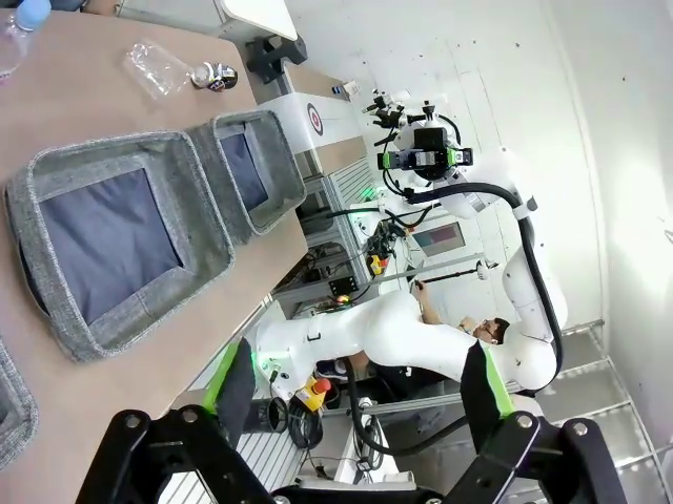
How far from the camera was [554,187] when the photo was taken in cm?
302.0

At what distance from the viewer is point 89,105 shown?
42.5 cm

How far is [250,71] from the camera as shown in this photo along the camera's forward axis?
9.927 feet

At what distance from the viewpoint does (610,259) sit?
2911 millimetres

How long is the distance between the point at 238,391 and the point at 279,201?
0.779 meters

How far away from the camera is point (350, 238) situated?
6.313 feet

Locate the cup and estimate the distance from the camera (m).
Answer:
[153, 68], 0.560 m

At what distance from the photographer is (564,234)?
315.5 centimetres

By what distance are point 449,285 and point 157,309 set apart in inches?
127.01

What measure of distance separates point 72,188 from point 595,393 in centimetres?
404.1

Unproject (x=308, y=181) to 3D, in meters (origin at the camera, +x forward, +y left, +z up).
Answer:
(1.849, 0.156, 0.375)

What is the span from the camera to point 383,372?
2.521m

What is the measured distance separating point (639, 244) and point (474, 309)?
5.506 ft

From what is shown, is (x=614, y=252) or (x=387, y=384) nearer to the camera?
(x=387, y=384)

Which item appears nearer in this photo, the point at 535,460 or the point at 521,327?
the point at 535,460

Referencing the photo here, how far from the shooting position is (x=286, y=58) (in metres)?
3.043

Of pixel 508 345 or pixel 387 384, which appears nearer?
pixel 508 345

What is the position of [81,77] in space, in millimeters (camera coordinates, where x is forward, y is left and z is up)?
(411, 368, 257)
